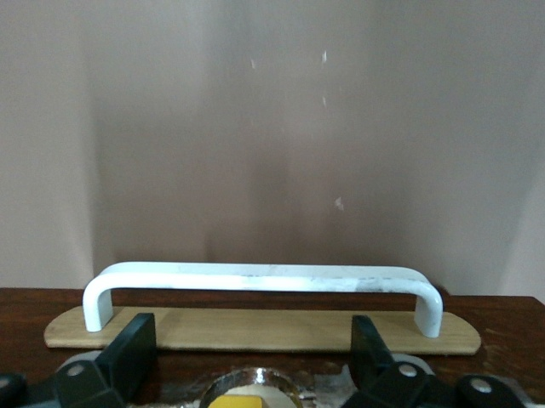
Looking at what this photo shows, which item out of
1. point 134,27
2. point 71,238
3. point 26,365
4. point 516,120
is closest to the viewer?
point 26,365

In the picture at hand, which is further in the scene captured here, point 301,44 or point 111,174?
point 111,174

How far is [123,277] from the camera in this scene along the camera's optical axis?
0.17 meters

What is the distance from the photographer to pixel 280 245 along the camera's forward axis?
12.25 inches

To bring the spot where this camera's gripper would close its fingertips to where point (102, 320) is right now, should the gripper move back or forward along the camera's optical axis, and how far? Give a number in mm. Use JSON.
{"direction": "forward", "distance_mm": 19}

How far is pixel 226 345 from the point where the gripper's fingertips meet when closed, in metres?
0.02

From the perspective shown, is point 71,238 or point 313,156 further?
point 71,238

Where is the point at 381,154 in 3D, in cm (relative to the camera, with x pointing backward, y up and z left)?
(-28.0, 4.5, -9.0)

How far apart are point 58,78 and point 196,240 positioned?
0.570ft

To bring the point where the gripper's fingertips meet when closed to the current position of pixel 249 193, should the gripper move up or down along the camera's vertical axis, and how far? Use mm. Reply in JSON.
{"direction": "up", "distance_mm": 75}

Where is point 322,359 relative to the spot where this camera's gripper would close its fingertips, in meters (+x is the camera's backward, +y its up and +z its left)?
(-0.010, -0.019, -0.035)

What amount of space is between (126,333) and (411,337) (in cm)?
15.0

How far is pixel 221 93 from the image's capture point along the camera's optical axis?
0.863ft

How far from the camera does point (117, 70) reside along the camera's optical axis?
25.8 cm

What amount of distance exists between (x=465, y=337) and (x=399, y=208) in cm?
13.3

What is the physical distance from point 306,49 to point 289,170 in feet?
0.32

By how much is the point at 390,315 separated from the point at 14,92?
33.0 cm

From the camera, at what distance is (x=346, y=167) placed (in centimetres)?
28.4

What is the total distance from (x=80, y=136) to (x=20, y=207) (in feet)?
0.31

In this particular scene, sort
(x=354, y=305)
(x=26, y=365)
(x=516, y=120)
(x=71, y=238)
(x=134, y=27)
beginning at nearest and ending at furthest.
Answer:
(x=26, y=365), (x=354, y=305), (x=134, y=27), (x=516, y=120), (x=71, y=238)

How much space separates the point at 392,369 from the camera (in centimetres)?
10.7

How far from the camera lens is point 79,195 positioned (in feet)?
0.97

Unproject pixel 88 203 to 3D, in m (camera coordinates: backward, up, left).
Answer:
(-0.297, 0.004, 0.169)

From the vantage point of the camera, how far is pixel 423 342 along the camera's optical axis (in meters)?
0.18

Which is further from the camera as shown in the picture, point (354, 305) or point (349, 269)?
point (354, 305)

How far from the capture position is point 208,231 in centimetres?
30.7

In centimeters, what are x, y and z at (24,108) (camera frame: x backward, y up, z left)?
(-26.8, 8.1, 20.5)
